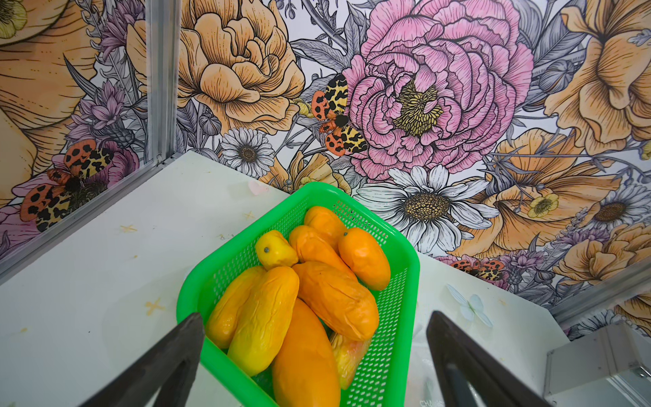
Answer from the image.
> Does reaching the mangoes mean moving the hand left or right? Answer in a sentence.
To line up with the mangoes, the gripper must shift right.
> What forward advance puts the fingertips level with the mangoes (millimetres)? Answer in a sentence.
In the pointing direction, the distance still to close between the jaws and the mangoes is 150 mm.
